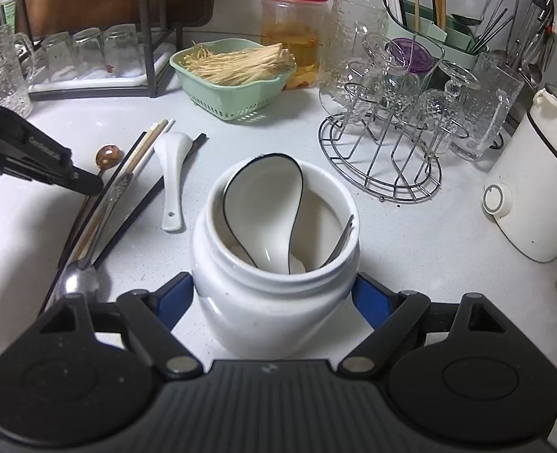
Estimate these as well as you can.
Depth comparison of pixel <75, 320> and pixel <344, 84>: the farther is pixel <344, 84>.
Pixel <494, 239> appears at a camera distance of 30.6 centimetres.
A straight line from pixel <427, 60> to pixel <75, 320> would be 38.0 centimetres long.
